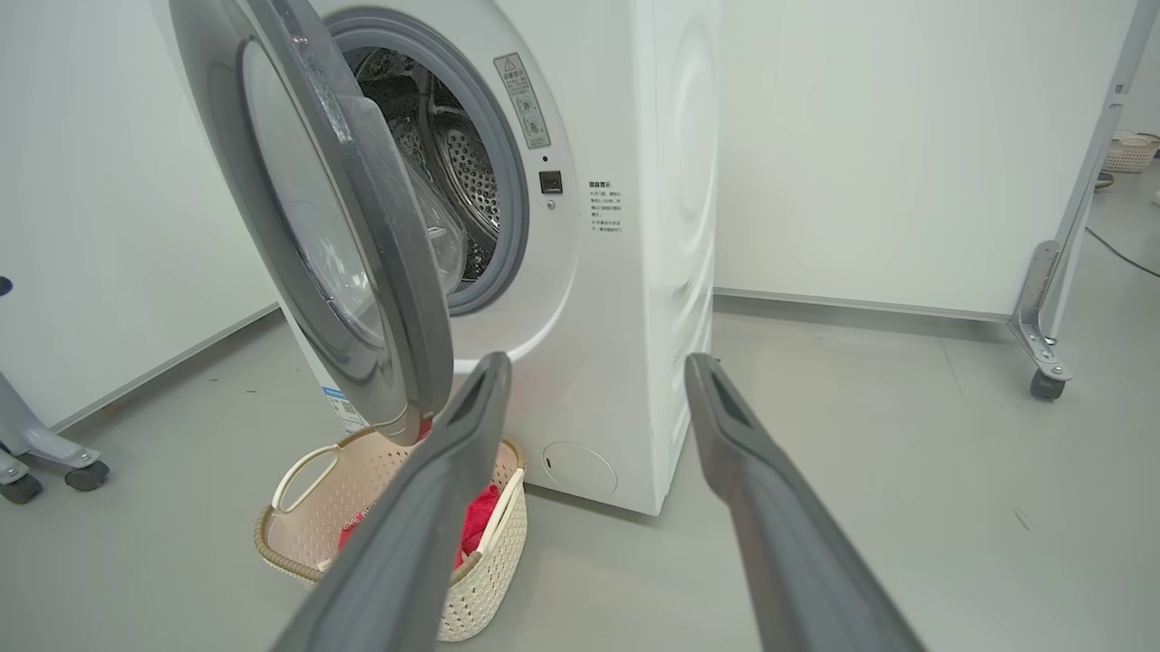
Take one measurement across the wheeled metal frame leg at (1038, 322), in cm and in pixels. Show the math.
True size ≈ 23.1 cm
Edges: (1033, 259), (1044, 398)
Apparent size = √((1044 − 1033)² + (398 − 259)²) = 139 px
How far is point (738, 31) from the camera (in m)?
0.71
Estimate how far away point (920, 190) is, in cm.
72.4
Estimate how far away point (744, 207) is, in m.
0.86
